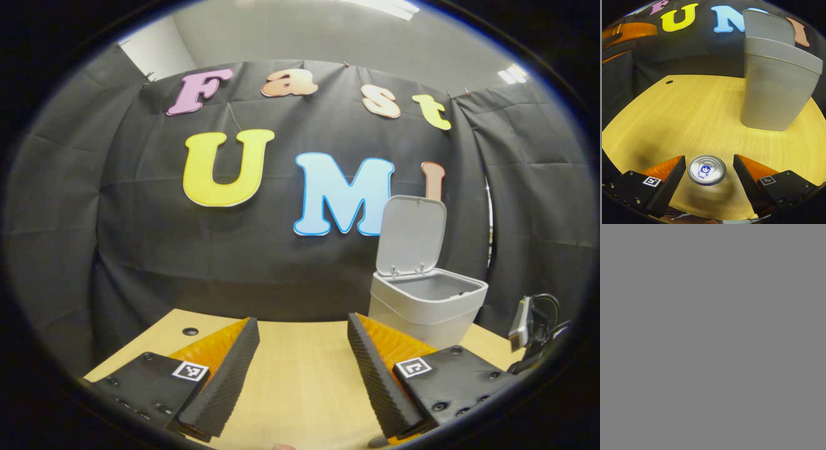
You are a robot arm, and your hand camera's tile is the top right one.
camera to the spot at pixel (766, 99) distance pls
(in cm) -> approx. 21.5 cm
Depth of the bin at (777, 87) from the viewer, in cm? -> approx. 18.1 cm
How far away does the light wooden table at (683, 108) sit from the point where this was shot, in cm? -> approx. 38.4 cm
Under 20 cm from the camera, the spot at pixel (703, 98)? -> no
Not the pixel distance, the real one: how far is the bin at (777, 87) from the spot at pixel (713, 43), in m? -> approx. 0.496 m
